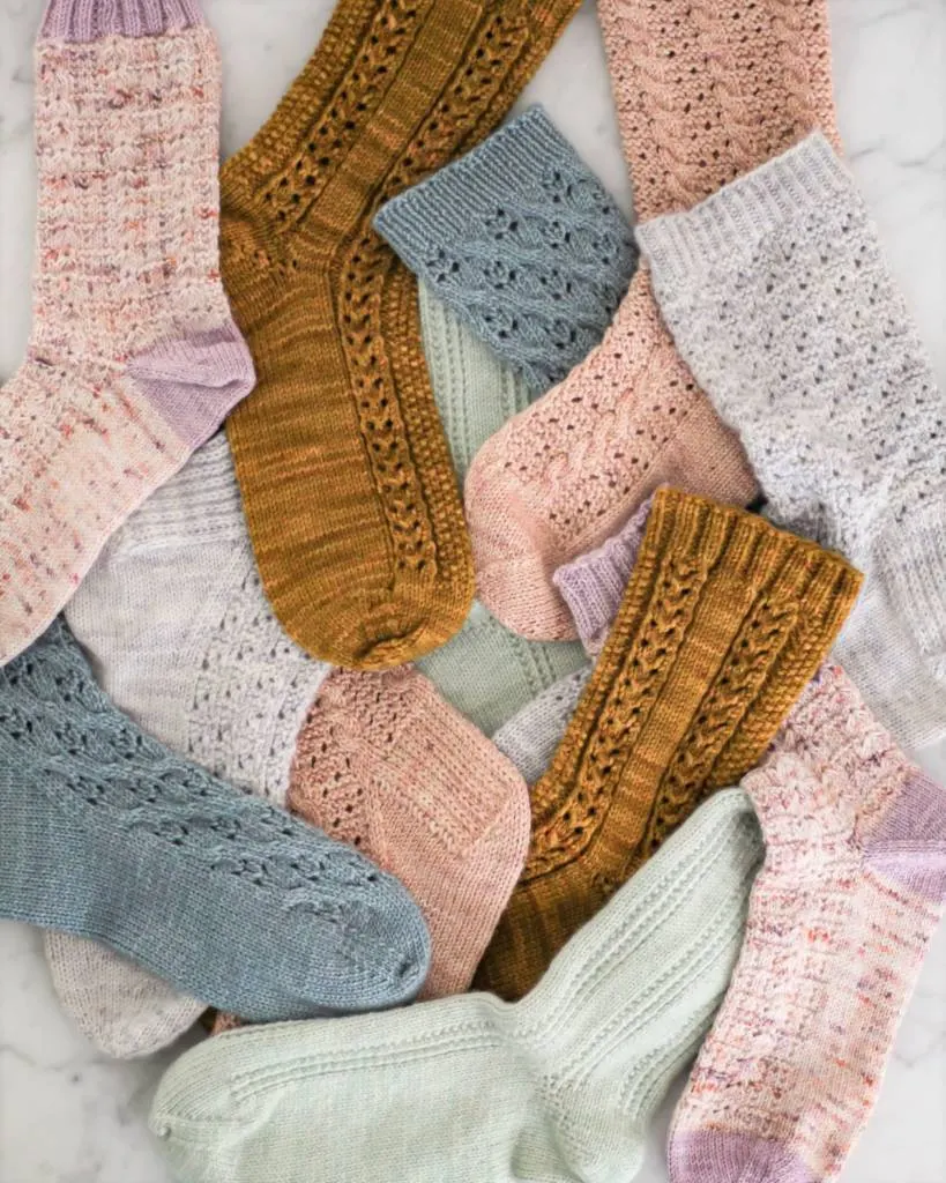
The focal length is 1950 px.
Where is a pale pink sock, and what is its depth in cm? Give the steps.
Location: (416, 804)
Edge pixels: (339, 670), (492, 932)
Span in pixels = √((492 − 339)² + (932 − 670)²) = 303 px
True span ≈ 12.4 cm
Distance from the camera = focal length × true span ÷ span in pixels = 1950 × 12.4 ÷ 303 = 79.8 cm
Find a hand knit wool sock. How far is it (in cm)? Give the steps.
Location: (183, 698)
Edge pixels: (131, 1053), (220, 438)
Span in pixels = √((220 − 131)² + (1053 − 438)²) = 621 px
True span ≈ 25.6 cm
Distance from the camera = focal length × true span ÷ span in pixels = 1950 × 25.6 ÷ 621 = 80.4 cm
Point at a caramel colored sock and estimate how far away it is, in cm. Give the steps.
Location: (669, 708)
Edge pixels: (496, 989), (780, 532)
Span in pixels = √((780 − 496)² + (989 − 532)²) = 538 px
True span ≈ 21.8 cm
Distance from the camera = focal length × true span ÷ span in pixels = 1950 × 21.8 ÷ 538 = 79.0 cm
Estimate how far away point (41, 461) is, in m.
0.787
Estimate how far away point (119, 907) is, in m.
0.783
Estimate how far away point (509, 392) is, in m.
0.819
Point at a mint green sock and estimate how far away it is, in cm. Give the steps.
Location: (467, 425)
Edge pixels: (421, 283), (499, 727)
Span in pixels = √((499 − 421)² + (727 − 283)²) = 451 px
True span ≈ 19.0 cm
Distance from the camera = focal length × true span ÷ span in pixels = 1950 × 19.0 ÷ 451 = 82.2 cm
